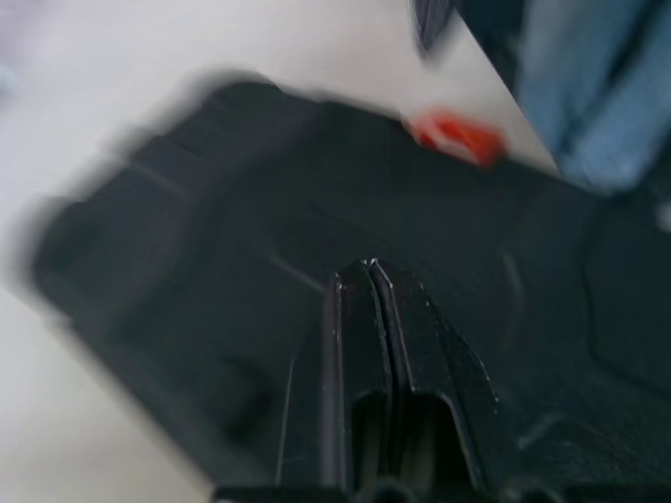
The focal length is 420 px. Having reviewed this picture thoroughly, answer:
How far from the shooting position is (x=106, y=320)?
13.7cm

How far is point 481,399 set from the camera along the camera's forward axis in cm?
6.0

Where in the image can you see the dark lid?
(188, 272)

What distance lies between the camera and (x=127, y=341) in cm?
12.8

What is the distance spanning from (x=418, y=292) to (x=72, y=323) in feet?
0.418

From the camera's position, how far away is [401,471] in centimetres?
6.1

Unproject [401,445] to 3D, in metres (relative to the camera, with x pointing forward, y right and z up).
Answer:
(0.060, 0.010, -0.028)

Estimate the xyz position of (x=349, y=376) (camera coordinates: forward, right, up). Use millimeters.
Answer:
(59, 2, -18)

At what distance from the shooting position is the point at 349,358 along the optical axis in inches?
2.42

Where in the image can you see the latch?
[455,134]

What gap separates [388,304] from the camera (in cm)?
7.1

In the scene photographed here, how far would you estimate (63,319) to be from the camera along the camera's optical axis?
146 mm

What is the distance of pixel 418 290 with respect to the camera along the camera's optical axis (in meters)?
0.076
